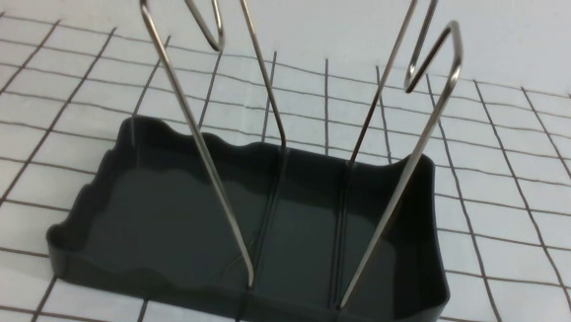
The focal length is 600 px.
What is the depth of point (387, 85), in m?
0.54
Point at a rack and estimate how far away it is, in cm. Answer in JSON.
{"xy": [184, 218], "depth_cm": 36.7}
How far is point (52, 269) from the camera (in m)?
0.31
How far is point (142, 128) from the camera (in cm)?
40.4
